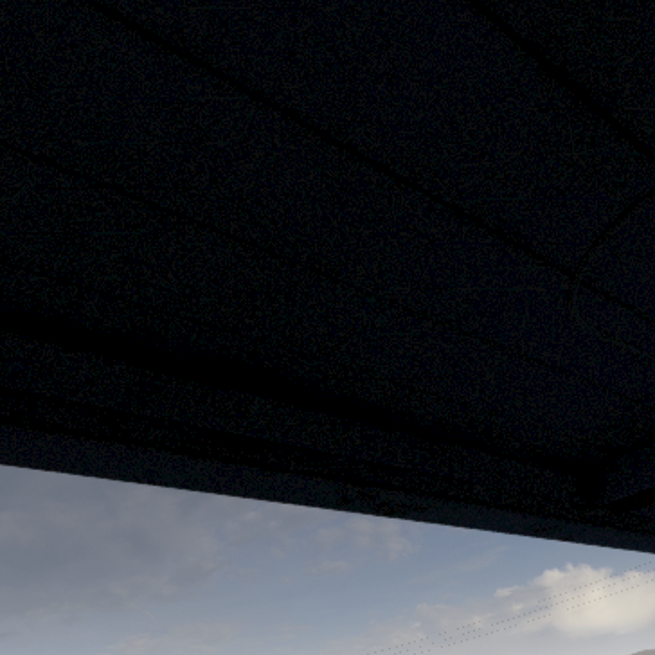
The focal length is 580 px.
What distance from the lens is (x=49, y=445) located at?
4.69 feet

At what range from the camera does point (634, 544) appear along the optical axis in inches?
129

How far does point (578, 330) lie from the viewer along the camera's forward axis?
1929 mm

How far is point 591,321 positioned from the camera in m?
1.90

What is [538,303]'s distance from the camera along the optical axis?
69.9 inches

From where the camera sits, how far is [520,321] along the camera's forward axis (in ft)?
6.03

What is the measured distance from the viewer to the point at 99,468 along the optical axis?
1.58m
